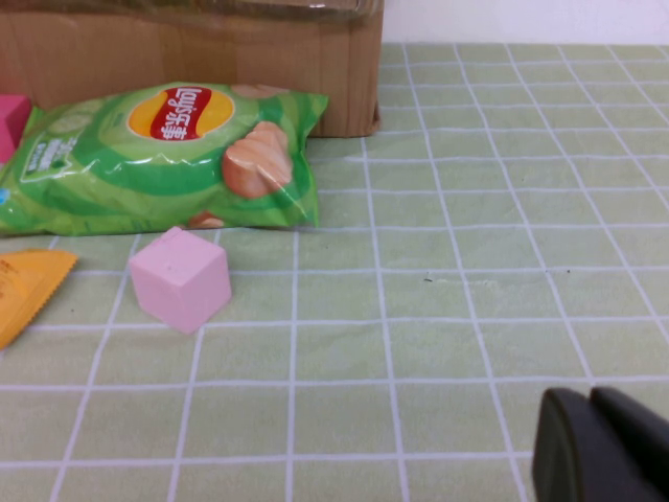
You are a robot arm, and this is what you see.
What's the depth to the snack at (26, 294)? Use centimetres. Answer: 33.3cm.
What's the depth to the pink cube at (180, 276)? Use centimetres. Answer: 31.7cm.
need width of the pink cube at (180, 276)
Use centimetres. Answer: I'd say 5.5cm.
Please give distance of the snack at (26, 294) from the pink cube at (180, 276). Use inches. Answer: Estimated: 3.4in.
